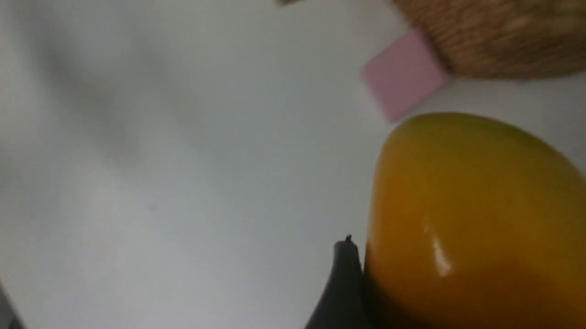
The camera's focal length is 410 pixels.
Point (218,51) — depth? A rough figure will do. ~295 mm
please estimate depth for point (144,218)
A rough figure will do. ~317 mm
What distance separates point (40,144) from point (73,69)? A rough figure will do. ~67 mm
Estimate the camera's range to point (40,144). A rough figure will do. ~331 mm
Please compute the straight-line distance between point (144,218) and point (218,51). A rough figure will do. ~137 mm
